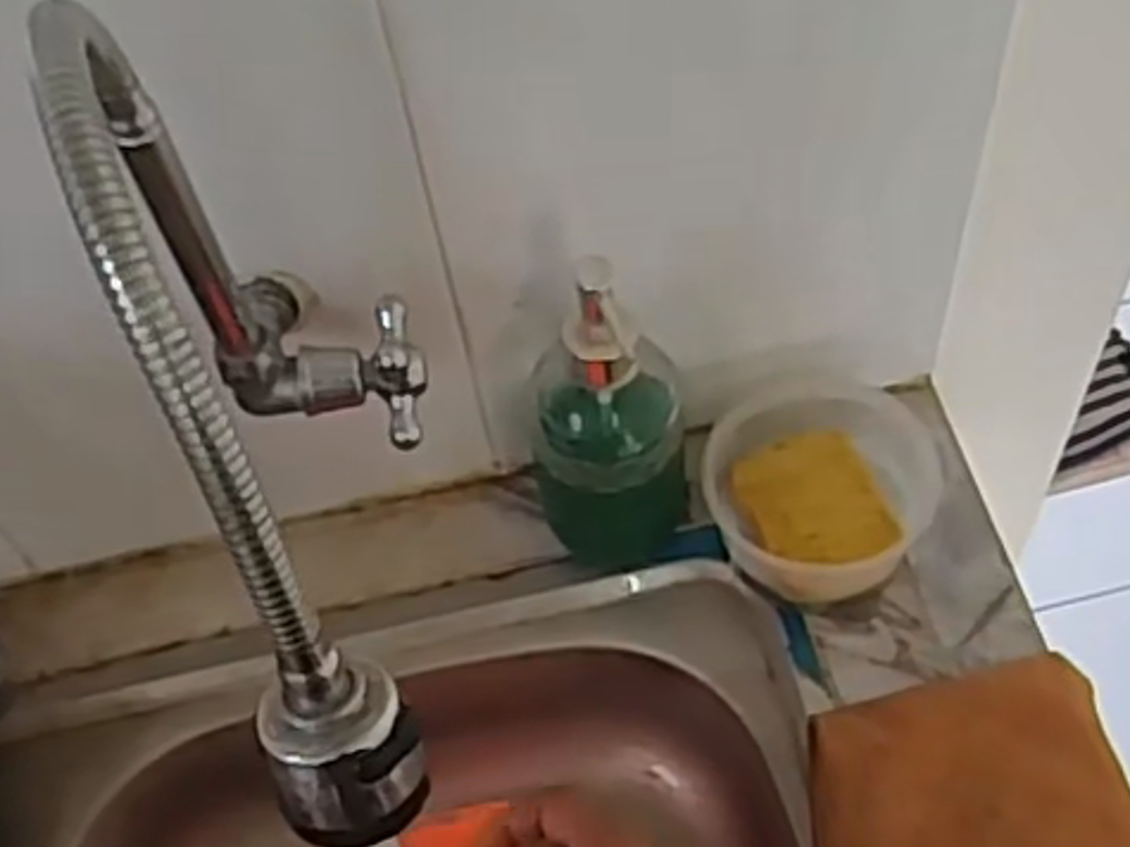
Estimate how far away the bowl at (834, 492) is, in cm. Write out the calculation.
Edge pixels: (701, 491), (942, 491)
True span ≈ 12.4 cm
Span in the image = 942 - 701 = 241 px
Focal length ≈ 1360 px
Distance = focal length · true span / span in the image = 1360 · 12.4 / 241 = 70.0 cm
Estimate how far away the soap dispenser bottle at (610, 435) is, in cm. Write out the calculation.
Edge pixels: (592, 259), (618, 572)
True span ≈ 15.2 cm
Span in the image = √((618 - 592)² + (572 - 259)²) = 314 px
Distance = focal length · true span / span in the image = 1360 · 15.2 / 314 = 65.8 cm
